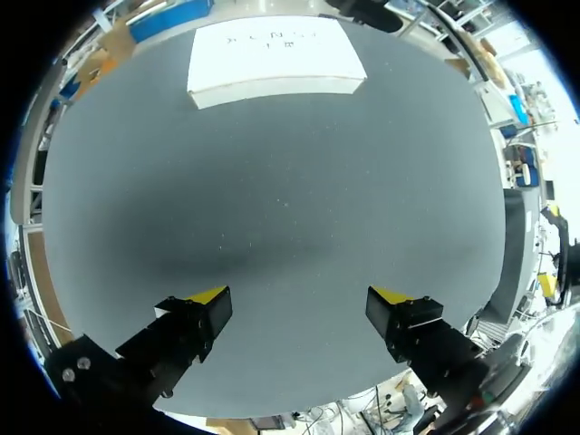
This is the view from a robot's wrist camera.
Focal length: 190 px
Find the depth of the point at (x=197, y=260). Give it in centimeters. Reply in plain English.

It's roughly 18.7 cm from the lens.

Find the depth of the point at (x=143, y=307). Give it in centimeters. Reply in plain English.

It's roughly 17.2 cm from the lens.

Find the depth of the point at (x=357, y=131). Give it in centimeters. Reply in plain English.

It's roughly 21.1 cm from the lens.

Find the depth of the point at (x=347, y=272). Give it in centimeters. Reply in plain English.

It's roughly 21.7 cm from the lens.

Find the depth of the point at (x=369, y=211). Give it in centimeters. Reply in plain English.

It's roughly 21.8 cm from the lens.

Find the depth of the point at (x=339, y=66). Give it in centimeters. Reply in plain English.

It's roughly 16.8 cm from the lens.

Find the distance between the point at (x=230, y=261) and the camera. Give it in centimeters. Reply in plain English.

19.4 cm.

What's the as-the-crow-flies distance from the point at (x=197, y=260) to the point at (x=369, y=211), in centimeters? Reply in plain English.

Looks like 20.6 cm.

